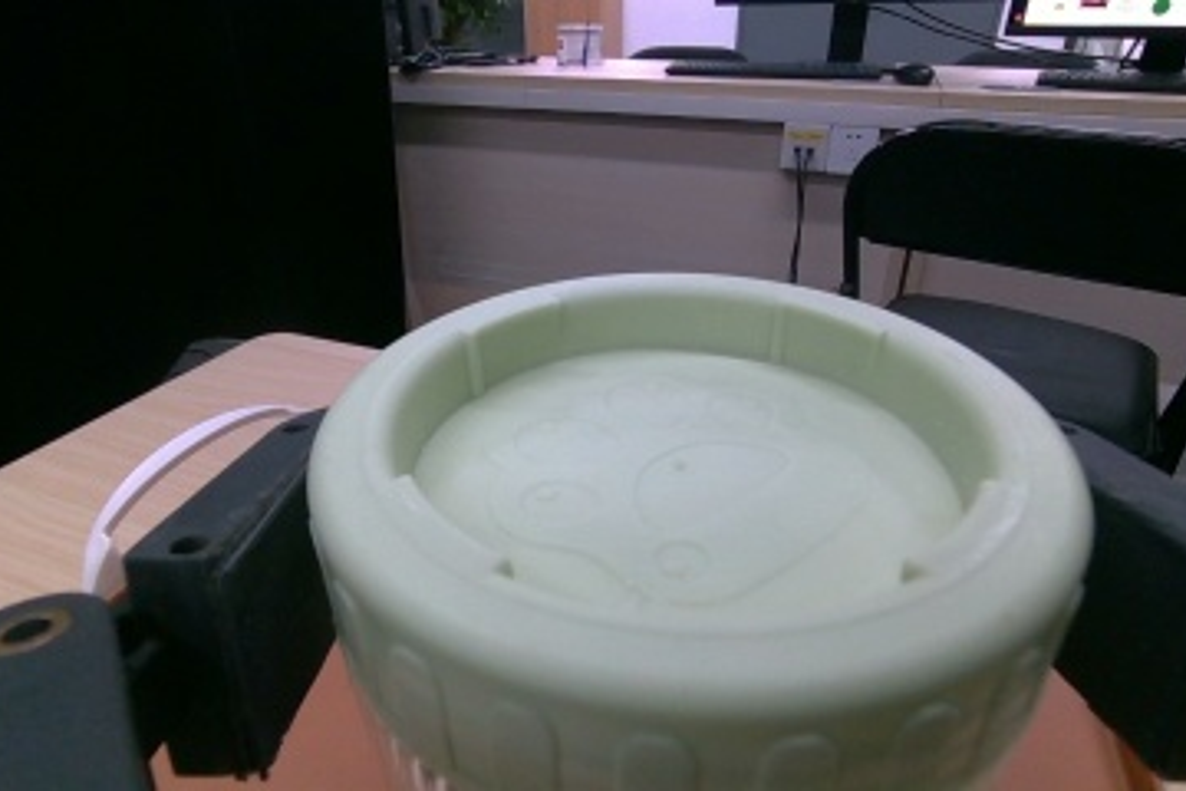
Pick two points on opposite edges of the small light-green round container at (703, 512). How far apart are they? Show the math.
Physical span ≈ 6.8 cm
Edge pixels: (314, 532), (1088, 532)
Span in pixels = 1088 − 314 = 774 px
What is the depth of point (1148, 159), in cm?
68.7
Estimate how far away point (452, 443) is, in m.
0.09
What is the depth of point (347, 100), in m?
1.27
